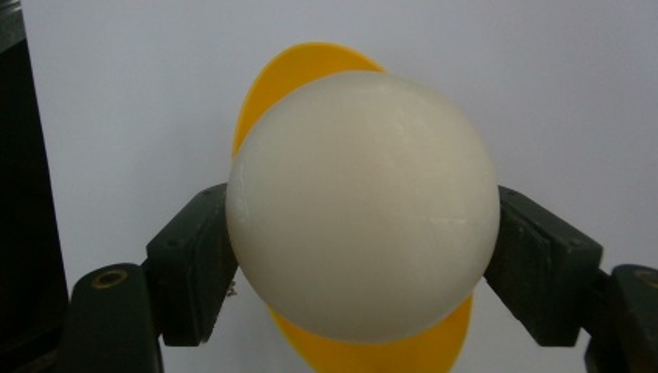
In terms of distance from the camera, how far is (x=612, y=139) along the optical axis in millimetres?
159

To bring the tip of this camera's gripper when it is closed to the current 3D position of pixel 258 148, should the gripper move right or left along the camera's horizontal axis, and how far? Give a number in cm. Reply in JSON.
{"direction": "left", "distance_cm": 2.5}

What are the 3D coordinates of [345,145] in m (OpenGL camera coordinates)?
(0.004, 0.009, -0.069)

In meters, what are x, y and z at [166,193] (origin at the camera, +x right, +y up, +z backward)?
(-0.088, -0.003, -0.184)

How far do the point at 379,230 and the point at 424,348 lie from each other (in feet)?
0.247

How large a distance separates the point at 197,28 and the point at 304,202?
0.576 feet

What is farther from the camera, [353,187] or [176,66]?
[176,66]

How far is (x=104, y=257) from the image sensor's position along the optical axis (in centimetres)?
18.3

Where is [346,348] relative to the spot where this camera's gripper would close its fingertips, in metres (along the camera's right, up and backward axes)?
(-0.002, -0.049, -0.006)

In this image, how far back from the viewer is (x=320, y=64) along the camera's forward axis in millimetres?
130

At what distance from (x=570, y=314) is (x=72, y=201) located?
23.2 cm

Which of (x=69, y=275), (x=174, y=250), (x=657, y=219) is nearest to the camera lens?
(x=174, y=250)

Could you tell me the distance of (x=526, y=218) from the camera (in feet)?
0.256

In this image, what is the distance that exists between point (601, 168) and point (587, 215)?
0.023 metres

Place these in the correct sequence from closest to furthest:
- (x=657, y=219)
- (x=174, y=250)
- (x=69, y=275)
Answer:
1. (x=174, y=250)
2. (x=657, y=219)
3. (x=69, y=275)

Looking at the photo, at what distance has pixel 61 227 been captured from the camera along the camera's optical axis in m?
0.189

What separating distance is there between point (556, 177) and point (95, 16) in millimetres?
280

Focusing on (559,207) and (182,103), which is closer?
(559,207)

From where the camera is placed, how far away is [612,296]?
6.3 centimetres

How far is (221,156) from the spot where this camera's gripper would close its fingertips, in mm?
101

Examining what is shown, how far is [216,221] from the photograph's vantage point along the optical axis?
0.269 ft

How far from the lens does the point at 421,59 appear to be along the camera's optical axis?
177mm

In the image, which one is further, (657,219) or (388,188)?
(657,219)

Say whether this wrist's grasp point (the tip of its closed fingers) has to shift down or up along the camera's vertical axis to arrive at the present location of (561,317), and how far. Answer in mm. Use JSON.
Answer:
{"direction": "down", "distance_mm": 19}

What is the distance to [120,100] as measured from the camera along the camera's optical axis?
0.198 meters

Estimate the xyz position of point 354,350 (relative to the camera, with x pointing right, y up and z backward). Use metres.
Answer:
(0.010, -0.058, -0.119)

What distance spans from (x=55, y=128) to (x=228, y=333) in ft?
0.529
